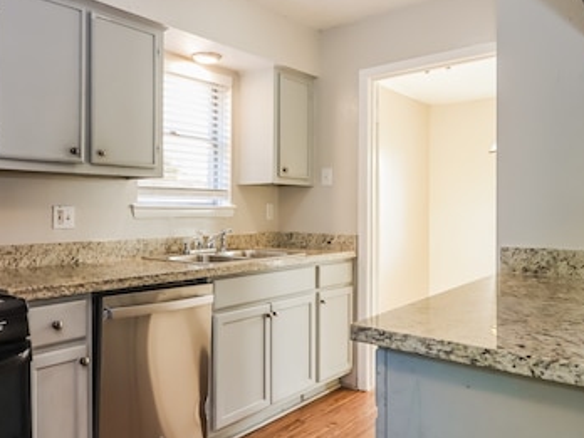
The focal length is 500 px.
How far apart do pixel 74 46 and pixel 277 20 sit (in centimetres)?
157

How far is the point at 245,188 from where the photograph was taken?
3420mm

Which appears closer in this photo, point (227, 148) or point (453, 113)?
point (227, 148)

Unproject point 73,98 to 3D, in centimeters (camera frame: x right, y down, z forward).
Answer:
(-91, -51, 197)

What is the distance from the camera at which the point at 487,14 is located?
296 centimetres

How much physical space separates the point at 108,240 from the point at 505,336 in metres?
1.97

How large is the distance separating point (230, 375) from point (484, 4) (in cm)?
242

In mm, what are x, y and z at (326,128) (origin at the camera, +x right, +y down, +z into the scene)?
(213, -627, 3551)

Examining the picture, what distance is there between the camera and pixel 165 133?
9.44ft

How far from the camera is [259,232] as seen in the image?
3.52m

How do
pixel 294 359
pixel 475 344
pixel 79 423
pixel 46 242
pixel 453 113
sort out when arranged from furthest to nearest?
pixel 453 113, pixel 294 359, pixel 46 242, pixel 79 423, pixel 475 344

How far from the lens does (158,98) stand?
2375mm

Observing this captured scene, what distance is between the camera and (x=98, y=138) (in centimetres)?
208

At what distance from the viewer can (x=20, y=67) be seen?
177cm

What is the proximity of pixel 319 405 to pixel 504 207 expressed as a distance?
1728 millimetres

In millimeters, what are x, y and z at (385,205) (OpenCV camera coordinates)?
(765, -120, 4545)

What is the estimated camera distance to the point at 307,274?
2.99 m

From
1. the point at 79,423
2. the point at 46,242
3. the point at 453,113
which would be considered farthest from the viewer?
the point at 453,113

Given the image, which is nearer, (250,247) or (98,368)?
(98,368)

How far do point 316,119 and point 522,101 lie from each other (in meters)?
1.71

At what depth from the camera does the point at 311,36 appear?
11.5 feet

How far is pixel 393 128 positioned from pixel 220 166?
81.1 inches

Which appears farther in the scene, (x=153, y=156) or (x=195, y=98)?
(x=195, y=98)
